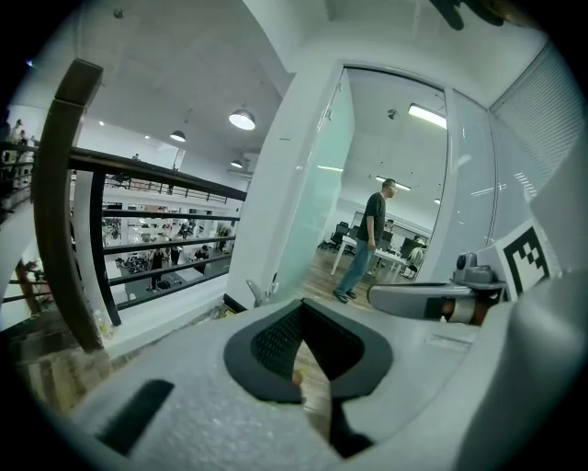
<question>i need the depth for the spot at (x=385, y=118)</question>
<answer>Its depth is about 88.1 in.</answer>
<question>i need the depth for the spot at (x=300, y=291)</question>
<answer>Its depth is about 70.3 in.</answer>
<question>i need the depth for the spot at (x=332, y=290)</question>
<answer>Its depth is about 81.8 in.</answer>
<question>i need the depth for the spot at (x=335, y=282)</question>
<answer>Its depth is about 94.9 in.</answer>
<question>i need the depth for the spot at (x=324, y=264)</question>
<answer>Its depth is about 130.7 in.</answer>
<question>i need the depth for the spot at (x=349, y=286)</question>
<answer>Its depth is about 77.2 in.</answer>
